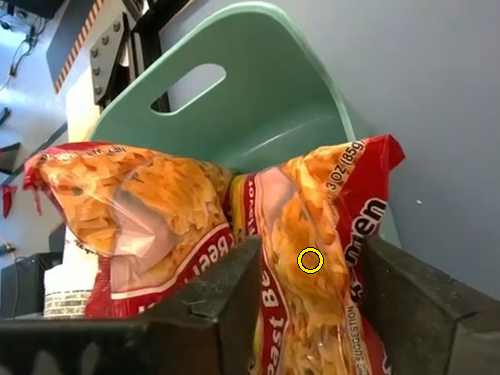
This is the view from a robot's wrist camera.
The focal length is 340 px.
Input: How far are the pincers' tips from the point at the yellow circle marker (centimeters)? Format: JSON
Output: {"answer_cm": 0.6}
